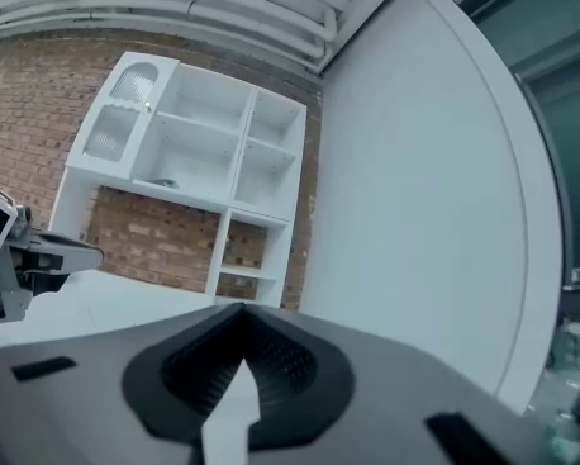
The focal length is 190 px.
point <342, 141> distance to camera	111.4 cm
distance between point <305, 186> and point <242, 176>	45.9 cm
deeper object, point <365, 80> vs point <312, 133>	Point <312, 133>
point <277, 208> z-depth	95.4 cm
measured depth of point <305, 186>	125.7 cm
